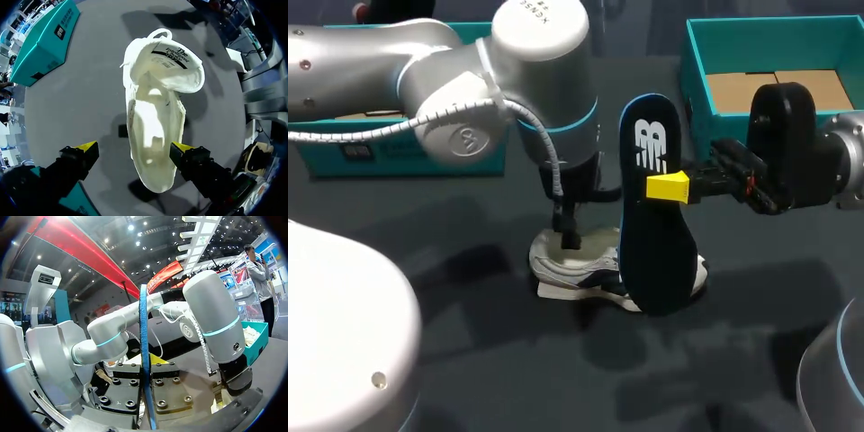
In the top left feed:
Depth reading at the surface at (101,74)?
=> I'd say 229 mm.
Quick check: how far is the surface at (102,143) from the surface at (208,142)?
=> approx 275 mm
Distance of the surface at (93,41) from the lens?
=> I'd estimate 238 mm.
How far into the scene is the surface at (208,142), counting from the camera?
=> Looks like 217 mm.
